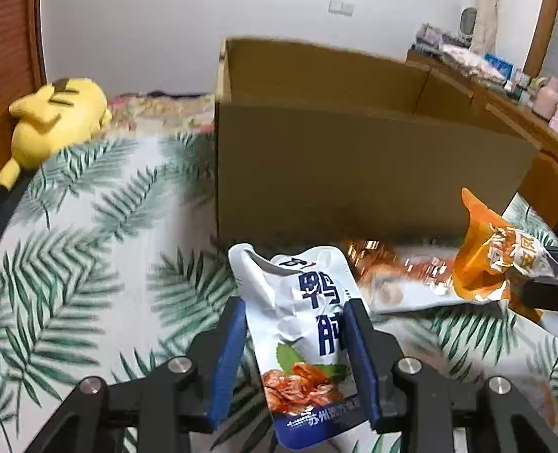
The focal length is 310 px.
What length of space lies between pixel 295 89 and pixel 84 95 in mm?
782

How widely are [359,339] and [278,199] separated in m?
0.139

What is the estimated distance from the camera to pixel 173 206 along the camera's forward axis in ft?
0.897

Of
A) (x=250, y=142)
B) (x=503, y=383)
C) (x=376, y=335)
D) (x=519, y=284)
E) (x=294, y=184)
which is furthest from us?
(x=294, y=184)

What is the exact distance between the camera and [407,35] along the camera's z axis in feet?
5.814

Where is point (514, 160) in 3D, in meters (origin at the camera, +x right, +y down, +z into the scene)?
(0.220, -0.063, 0.223)

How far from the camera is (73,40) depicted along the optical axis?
1322 mm

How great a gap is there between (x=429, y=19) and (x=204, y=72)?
164.3cm

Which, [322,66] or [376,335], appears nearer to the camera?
[376,335]

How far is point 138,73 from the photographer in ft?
5.332

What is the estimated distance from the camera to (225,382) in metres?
0.081

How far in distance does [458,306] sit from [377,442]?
0.138m

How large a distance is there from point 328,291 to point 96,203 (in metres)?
0.248

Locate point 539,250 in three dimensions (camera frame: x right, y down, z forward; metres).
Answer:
(0.142, 0.013, 0.125)

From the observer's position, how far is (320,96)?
0.393 metres

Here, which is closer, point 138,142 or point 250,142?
point 250,142

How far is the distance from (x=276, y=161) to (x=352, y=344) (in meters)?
0.127

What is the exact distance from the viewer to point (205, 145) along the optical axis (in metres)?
0.360

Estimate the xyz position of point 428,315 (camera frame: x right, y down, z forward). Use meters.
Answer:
(0.116, 0.070, 0.215)

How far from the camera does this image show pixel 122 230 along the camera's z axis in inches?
9.57

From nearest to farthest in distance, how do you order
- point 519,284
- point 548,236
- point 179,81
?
point 519,284, point 548,236, point 179,81

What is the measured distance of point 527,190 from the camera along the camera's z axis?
3.644ft

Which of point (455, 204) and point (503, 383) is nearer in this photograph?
point (503, 383)
